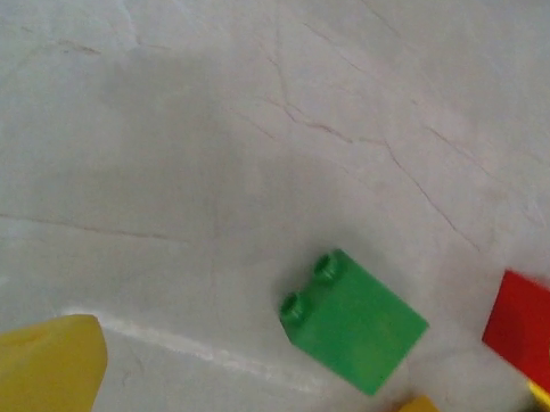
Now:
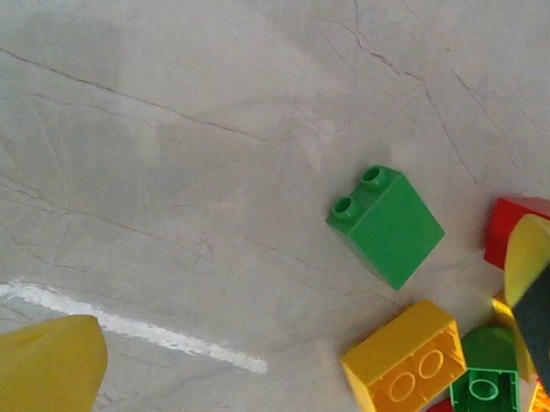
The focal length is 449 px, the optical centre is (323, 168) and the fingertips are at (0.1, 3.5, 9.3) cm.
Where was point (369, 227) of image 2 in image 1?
[326, 327]
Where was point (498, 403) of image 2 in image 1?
out of view
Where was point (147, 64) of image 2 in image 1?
[34, 181]
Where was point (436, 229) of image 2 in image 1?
[416, 321]
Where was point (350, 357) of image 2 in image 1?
out of view
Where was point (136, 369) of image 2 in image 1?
out of view
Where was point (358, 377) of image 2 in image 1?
out of view
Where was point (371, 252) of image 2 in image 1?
[333, 355]
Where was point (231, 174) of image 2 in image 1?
[152, 282]
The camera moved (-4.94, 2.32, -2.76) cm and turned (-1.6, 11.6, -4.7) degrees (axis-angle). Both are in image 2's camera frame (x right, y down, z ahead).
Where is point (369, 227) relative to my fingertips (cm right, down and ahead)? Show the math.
Same point in image 1: (326, 327)
Lens distortion: small
With the camera's turn undone = (326, 327) rotated by (1.6, -11.6, 4.7) degrees = (222, 312)
Shift in x = 222 - 369 = -147 px
Pixels from centre = 222 - 323 = -101 px
Depth = (focal length * move right - pixels from centre * move ahead) / shift = (449 * (-4.94) - (-101) * (-2.76)) / (-147) = (-2218.06 - 278.76) / (-147) = -2496.82 / (-147) = 17.0 cm
Right of the camera = (x - centre x) * depth / focal length = (369 - 323) * 17.0 / 449 = 1.7 cm
Down from the camera = (y - centre y) * depth / focal length = (227 - 168) * 17.0 / 449 = 2.2 cm
From the fingertips = (right, down, depth) - fingertips = (1.7, 2.2, 17.0) - (0.1, 3.5, 9.3) = (1.6, -1.3, 7.7) cm
If I closed now, would that point be between the fingertips? no
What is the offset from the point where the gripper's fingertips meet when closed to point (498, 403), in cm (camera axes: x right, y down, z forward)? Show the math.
Same point in image 1: out of view, so can't triangulate
Depth ~ 21.8 cm
Right of the camera ~ 8.6 cm
Down from the camera ~ 11.6 cm
From the fingertips = (right, down, depth) - fingertips = (8.6, 11.6, 21.8) - (0.1, 3.5, 9.3) = (8.5, 8.1, 12.5) cm
If I closed now, would that point be between the fingertips? no
